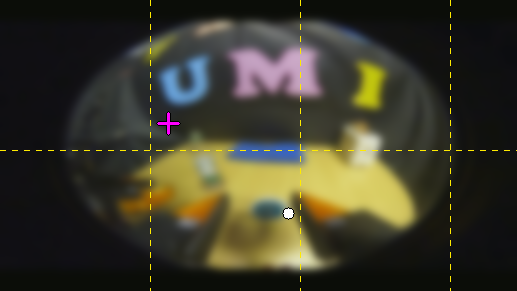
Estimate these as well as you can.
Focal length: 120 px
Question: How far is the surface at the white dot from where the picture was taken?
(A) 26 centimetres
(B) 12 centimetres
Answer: (A)

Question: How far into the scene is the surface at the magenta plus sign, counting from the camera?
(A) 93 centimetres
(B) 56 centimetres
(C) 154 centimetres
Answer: (B)

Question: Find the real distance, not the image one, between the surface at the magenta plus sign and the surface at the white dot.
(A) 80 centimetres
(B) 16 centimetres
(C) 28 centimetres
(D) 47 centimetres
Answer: (A)

